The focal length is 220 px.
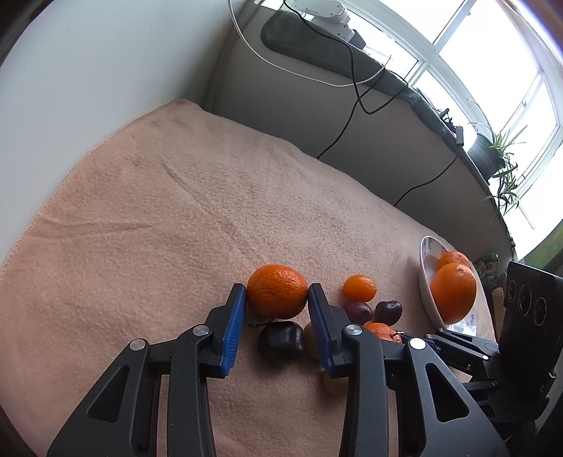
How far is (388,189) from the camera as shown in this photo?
1.518ft

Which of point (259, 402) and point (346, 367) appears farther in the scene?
point (259, 402)

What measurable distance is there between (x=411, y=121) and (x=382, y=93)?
0.09 metres

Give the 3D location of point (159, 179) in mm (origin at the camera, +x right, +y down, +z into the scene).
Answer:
(-95, -43, 153)

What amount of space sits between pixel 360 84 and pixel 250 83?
20.6 cm

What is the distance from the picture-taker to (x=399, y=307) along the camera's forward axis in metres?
0.16

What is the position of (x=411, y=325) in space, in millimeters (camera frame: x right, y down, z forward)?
(145, 100, 185)

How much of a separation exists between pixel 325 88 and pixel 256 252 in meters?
0.34

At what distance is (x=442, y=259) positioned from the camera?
9.40 inches

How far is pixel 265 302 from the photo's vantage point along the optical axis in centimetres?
11.2

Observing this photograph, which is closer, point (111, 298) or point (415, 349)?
point (415, 349)

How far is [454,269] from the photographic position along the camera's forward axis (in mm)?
175

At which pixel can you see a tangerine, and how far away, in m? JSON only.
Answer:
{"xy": [277, 291], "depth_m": 0.112}

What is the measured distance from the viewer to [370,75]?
0.29 meters

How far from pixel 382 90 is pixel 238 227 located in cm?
37.8

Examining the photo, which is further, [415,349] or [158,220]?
[158,220]

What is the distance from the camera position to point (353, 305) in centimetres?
15.5

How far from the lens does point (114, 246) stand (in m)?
0.11
